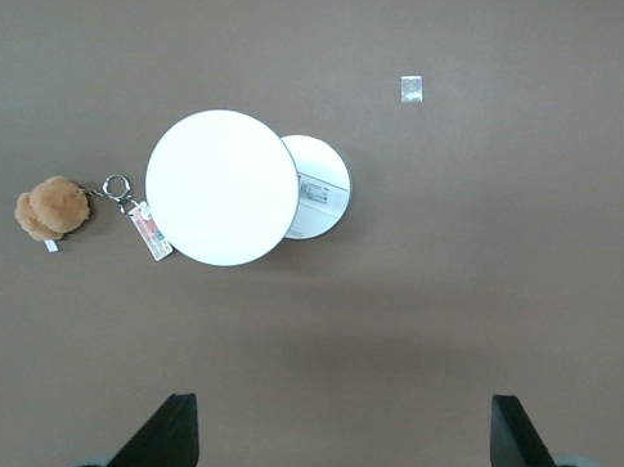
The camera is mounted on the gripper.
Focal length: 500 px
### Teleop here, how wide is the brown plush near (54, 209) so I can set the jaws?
Approximately 0.075 m.

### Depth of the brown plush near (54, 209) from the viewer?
It's roughly 0.557 m from the lens.

